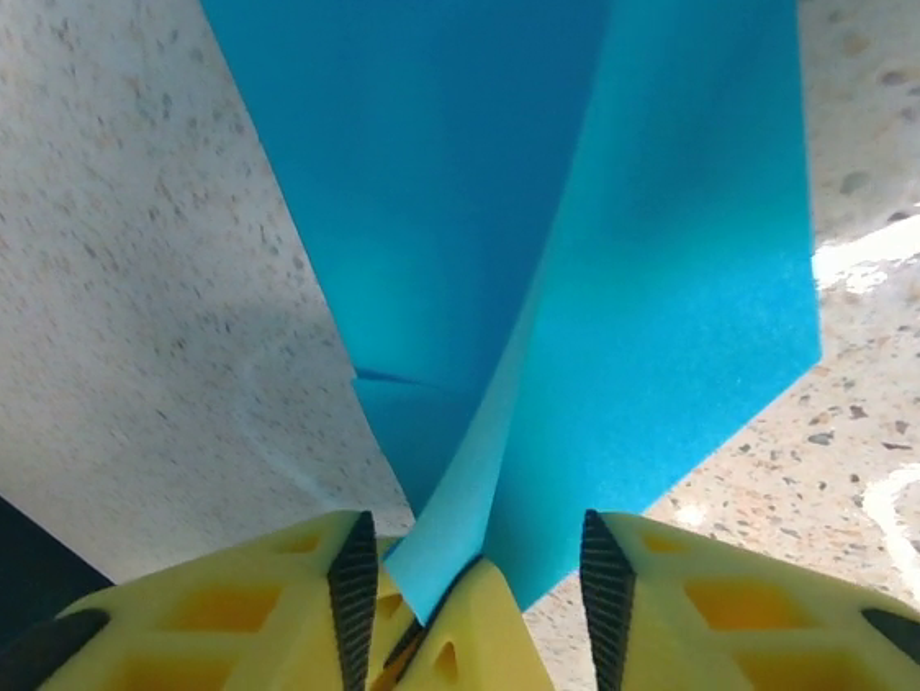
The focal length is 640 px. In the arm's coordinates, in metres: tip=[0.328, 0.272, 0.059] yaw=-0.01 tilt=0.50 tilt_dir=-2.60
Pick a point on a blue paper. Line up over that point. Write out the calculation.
Blue paper: at (527, 113)
Where the gripper would land: (581, 337)
Gap right in the image ≈ -0.013 m
Gap up in the image ≈ 0.043 m
Image right, in the arm's axes = (cos(yaw), sin(yaw)) = (cos(-0.01), sin(-0.01)) = (1.000, -0.010)
Image up, in the arm's axes = (-sin(yaw), cos(yaw)) = (0.010, 1.000)
Move = gap right · image right + gap up · image up = -0.013 · (1.000, -0.010) + 0.043 · (0.010, 1.000) = (-0.013, 0.043) m
New position = tip + move = (0.328, 0.272) + (-0.013, 0.043) = (0.315, 0.315) m
Distance to move = √((-0.013)² + 0.043²) = 0.045 m
Lined up before moving (within 0.02 m)? 0.045 ≥ 0.02, so no
